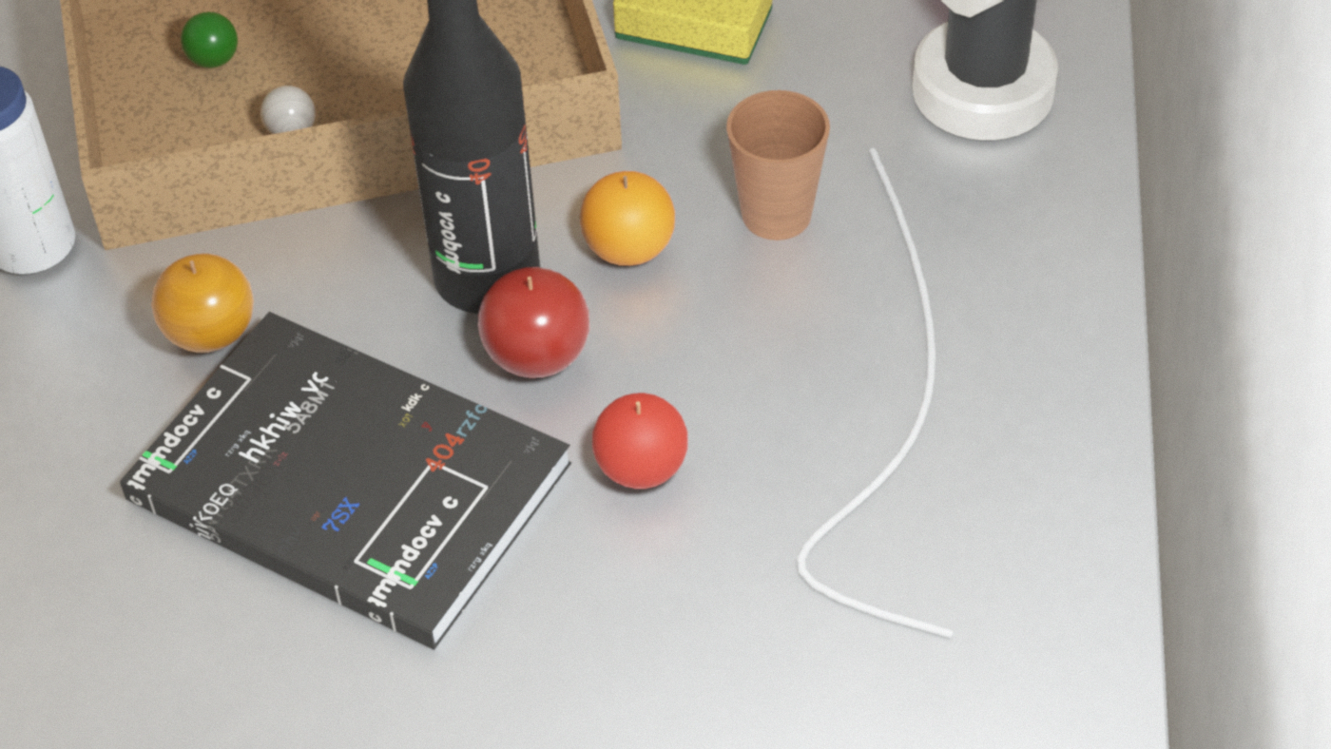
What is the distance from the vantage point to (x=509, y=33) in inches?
69.55

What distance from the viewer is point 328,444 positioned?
1.497 meters

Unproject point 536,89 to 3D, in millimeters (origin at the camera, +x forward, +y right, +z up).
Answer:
(1623, -91, 202)

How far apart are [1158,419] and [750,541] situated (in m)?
0.582

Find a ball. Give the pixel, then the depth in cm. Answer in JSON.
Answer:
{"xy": [209, 40], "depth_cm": 171.9}

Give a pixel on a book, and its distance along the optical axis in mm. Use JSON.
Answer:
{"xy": [349, 477], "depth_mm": 1479}

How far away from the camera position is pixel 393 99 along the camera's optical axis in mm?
1724

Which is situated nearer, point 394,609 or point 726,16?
point 394,609

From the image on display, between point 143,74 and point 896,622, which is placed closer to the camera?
point 896,622

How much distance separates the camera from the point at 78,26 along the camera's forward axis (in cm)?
173.1

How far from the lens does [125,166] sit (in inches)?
62.40

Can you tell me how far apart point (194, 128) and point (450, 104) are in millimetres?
344

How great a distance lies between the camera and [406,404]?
1.516 metres

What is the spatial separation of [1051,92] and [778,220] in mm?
237

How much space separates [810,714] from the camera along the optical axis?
138.2 cm

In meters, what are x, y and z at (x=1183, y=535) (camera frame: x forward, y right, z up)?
(1.745, 0.394, -0.123)

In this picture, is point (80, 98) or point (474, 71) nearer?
point (474, 71)

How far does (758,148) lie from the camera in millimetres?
1624

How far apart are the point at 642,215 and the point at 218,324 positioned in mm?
296
